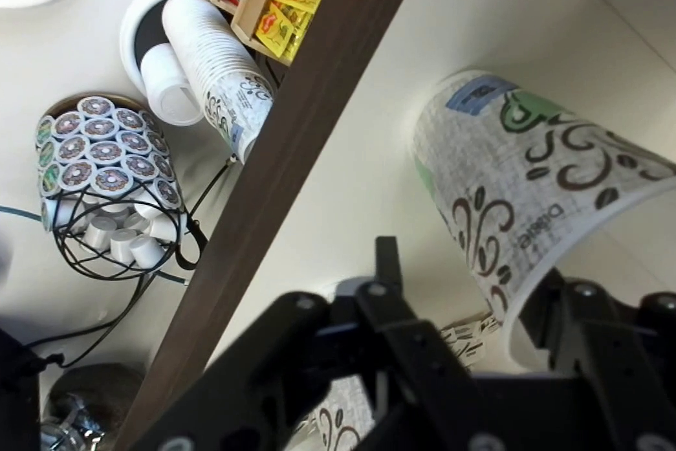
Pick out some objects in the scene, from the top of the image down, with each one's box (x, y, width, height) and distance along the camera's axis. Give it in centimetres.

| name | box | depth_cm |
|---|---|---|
| yellow condiment packet | [256, 3, 38, 55] | 57.5 |
| coffee pod | [77, 96, 39, 22] | 72.6 |
| coffee pod | [112, 108, 34, 24] | 73.2 |
| coffee pod | [52, 111, 33, 28] | 69.6 |
| coffee pod | [36, 115, 19, 33] | 71.6 |
| coffee pod | [81, 118, 39, 23] | 68.7 |
| coffee pod | [116, 131, 36, 24] | 69.4 |
| coffee pod | [144, 131, 26, 25] | 74.4 |
| coffee pod | [55, 135, 35, 29] | 65.7 |
| coffee pod | [37, 139, 20, 32] | 67.1 |
| coffee pod | [85, 140, 40, 26] | 65.8 |
| coffee pod | [149, 153, 27, 29] | 71.5 |
| coffee pod | [122, 155, 37, 26] | 66.6 |
| coffee pod | [59, 160, 37, 32] | 63.1 |
| coffee pod | [38, 163, 24, 34] | 64.4 |
| coffee pod | [91, 167, 42, 32] | 63.1 |
| coffee pod | [41, 199, 45, 35] | 63.9 |
| coffee pod | [110, 229, 29, 37] | 72.3 |
| coffee pod | [129, 235, 36, 35] | 72.9 |

